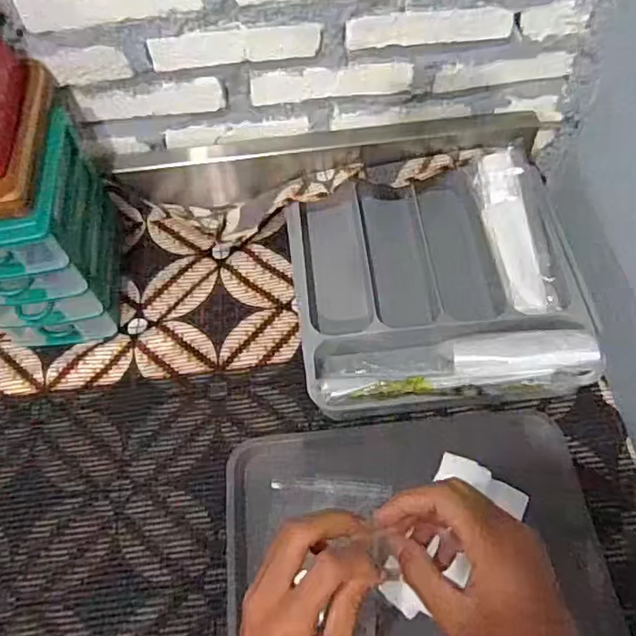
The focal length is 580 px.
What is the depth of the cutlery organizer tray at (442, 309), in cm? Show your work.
Edge pixels: (299, 323), (582, 291)
Physical span ≈ 34.5 cm
Span in the image = √((582 - 299)² + (323 - 291)²) = 285 px
Depth = focal length · physical span / span in the image = 580 · 34.5 / 285 = 70.2 cm
